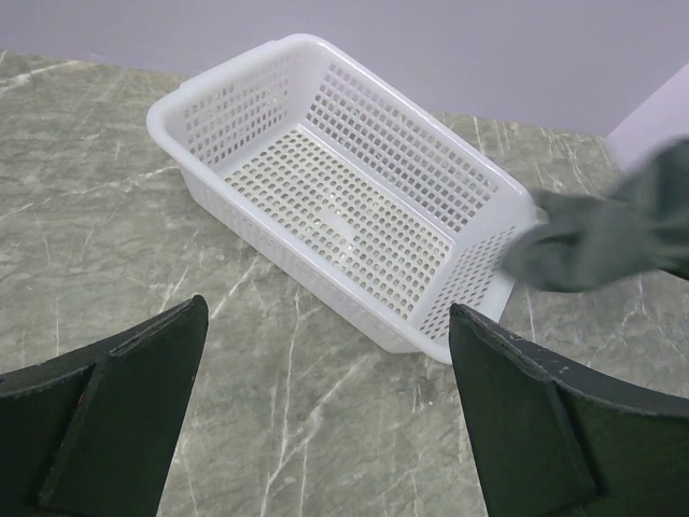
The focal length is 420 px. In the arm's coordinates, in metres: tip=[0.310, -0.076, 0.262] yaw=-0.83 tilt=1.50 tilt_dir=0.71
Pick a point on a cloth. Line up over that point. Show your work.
Cloth: at (594, 241)
Going straight down, the gripper lands at: (233, 446)
Error right in the image ≈ 0.254 m
Error up in the image ≈ 0.147 m
Image right, in the arm's axes = (cos(yaw), sin(yaw)) = (cos(-0.83), sin(-0.83)) = (0.675, -0.738)
Image up, in the arm's axes = (-sin(yaw), cos(yaw)) = (0.738, 0.675)
Move = error right × image right + error up × image up = 0.254 × (0.675, -0.738) + 0.147 × (0.738, 0.675) = (0.280, -0.088) m
New position = tip + move = (0.310, -0.076) + (0.280, -0.088) = (0.590, -0.164) m
Distance to move = √(0.280² + (-0.088)²) = 0.294 m
Already lined up (within 0.02 m)? 0.294 ≥ 0.02, so no
